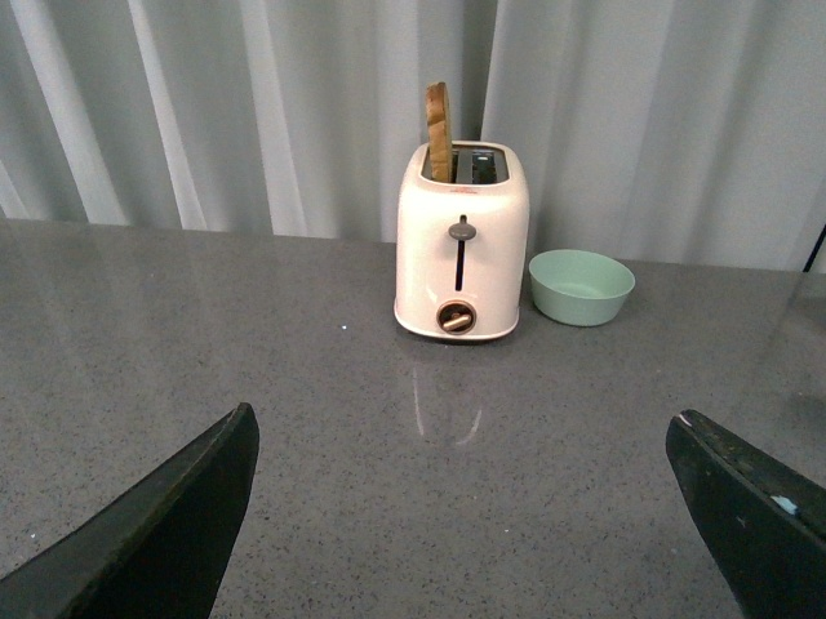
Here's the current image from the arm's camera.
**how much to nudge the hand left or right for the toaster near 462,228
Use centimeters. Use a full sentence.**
The lateral shift required before the jaws line up with the toaster near 462,228 is 3.6 cm to the right.

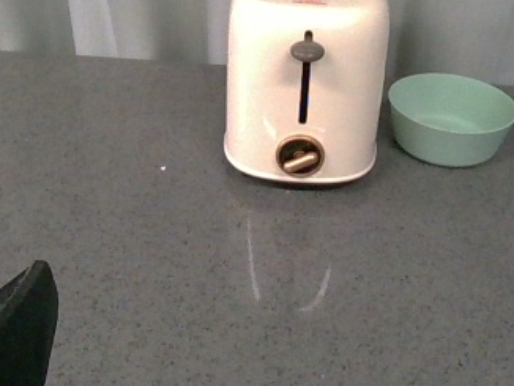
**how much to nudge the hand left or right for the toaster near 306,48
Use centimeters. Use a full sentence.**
The lateral shift required before the jaws line up with the toaster near 306,48 is 3.6 cm to the right.

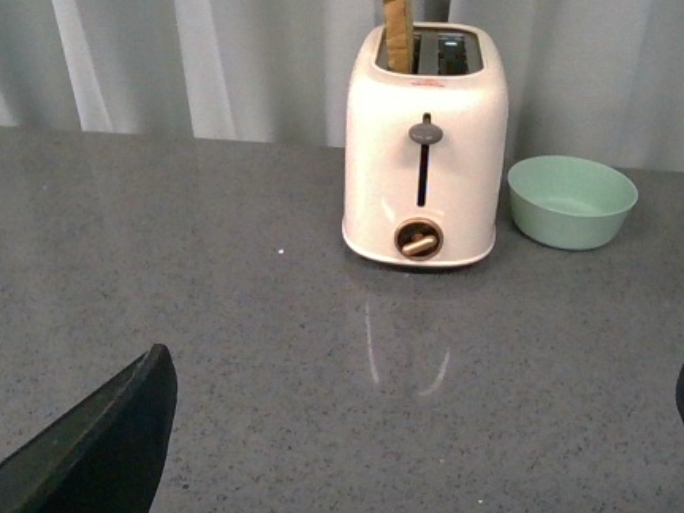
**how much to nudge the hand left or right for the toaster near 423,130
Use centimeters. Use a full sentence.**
The lateral shift required before the jaws line up with the toaster near 423,130 is 3.3 cm to the right.

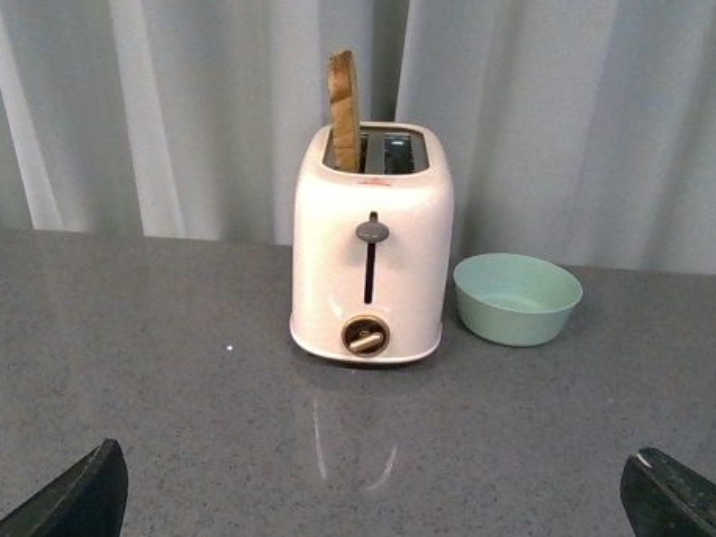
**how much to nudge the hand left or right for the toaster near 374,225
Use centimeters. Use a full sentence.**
The lateral shift required before the jaws line up with the toaster near 374,225 is 3.5 cm to the right.

